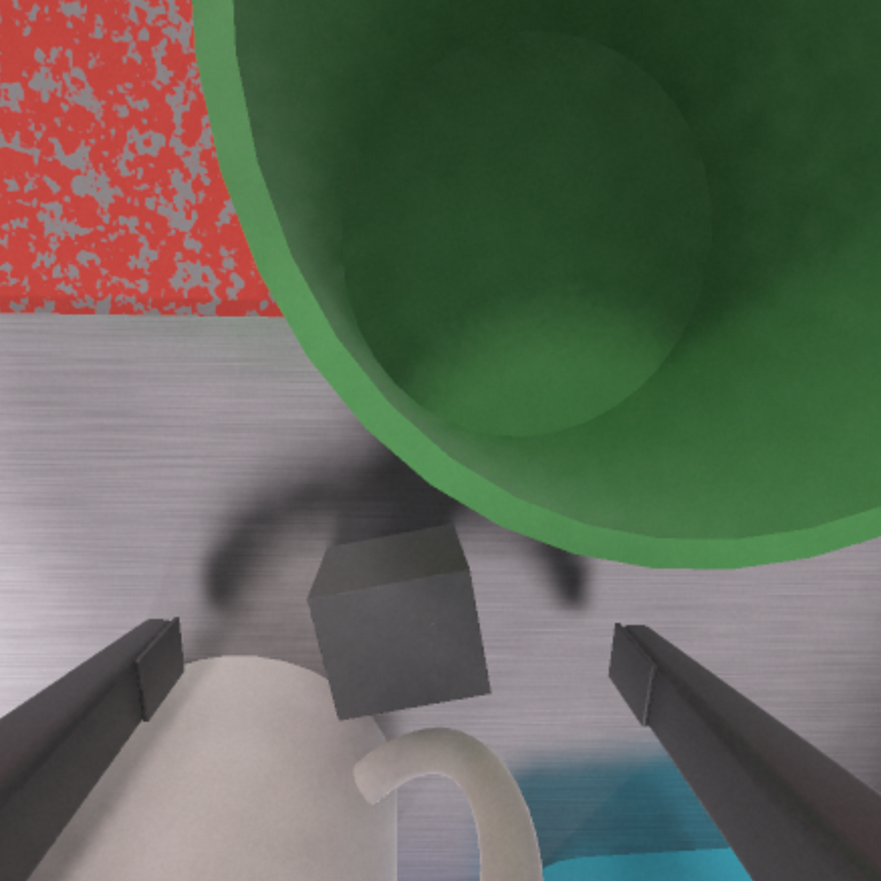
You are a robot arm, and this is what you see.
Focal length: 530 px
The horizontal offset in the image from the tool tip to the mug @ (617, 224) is 1.9 inches to the right.
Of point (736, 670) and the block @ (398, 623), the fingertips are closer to the block @ (398, 623).
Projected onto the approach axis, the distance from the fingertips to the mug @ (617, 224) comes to 0.5 inches.
